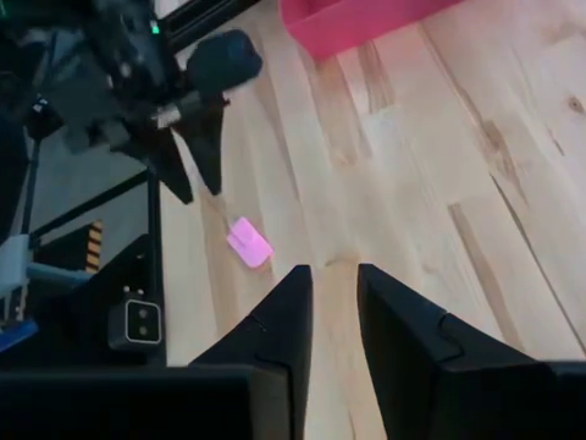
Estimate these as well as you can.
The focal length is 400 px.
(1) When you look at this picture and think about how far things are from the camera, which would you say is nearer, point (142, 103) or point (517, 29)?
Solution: point (142, 103)
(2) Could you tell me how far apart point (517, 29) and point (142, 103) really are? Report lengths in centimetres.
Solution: 34.8 cm
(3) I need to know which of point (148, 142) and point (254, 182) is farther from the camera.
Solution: point (254, 182)
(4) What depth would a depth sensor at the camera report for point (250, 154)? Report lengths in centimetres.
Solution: 47.3 cm
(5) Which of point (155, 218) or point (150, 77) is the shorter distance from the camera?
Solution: point (150, 77)
